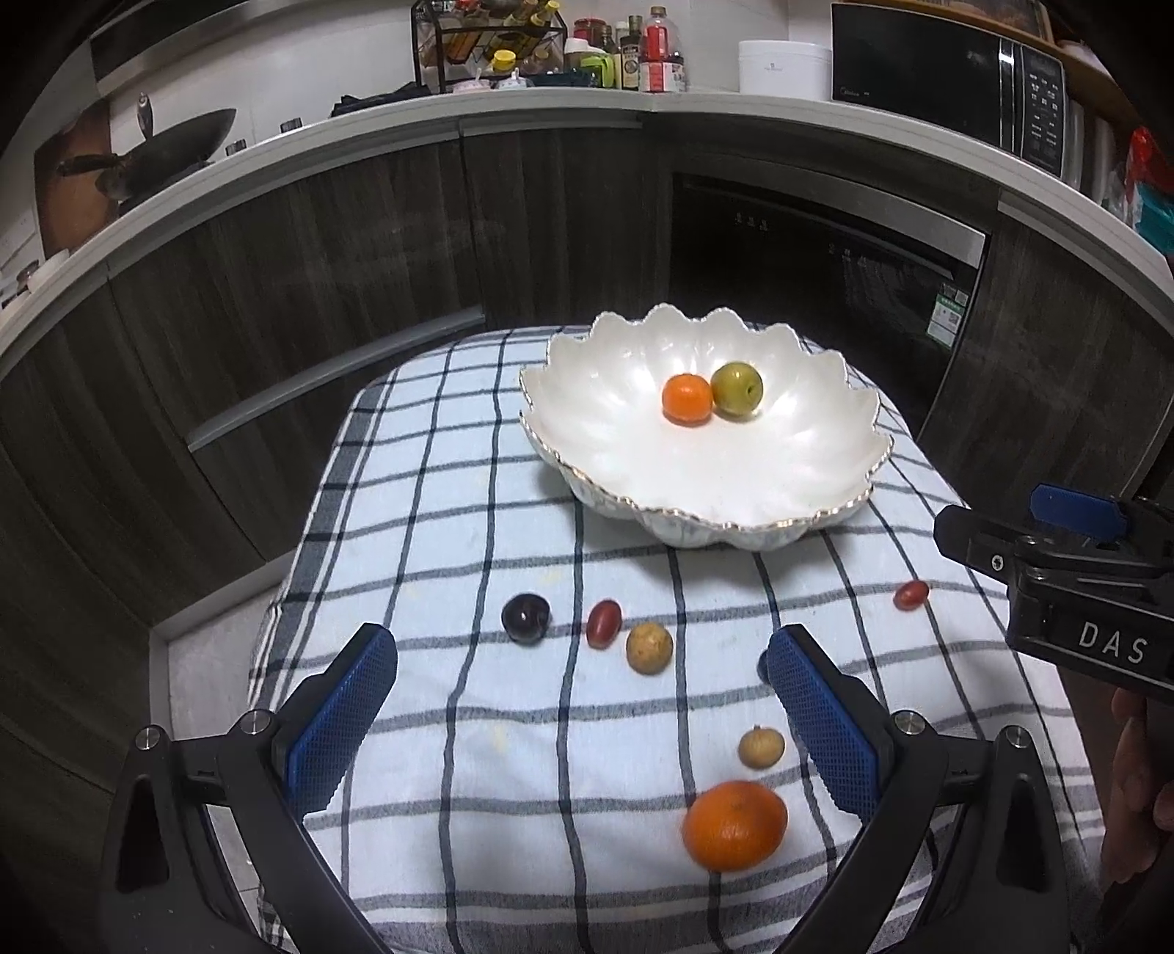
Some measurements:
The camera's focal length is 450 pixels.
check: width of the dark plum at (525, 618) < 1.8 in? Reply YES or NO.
YES
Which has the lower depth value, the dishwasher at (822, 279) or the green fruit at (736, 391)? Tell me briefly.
The green fruit, I think.
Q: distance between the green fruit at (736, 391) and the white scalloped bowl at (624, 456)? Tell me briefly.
4.4 in
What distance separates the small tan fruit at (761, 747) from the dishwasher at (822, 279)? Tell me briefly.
roughly 26.0 in
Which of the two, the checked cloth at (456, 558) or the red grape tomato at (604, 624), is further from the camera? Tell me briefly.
It's the checked cloth.
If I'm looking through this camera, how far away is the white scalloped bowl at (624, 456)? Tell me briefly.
The depth is 14.0 in.
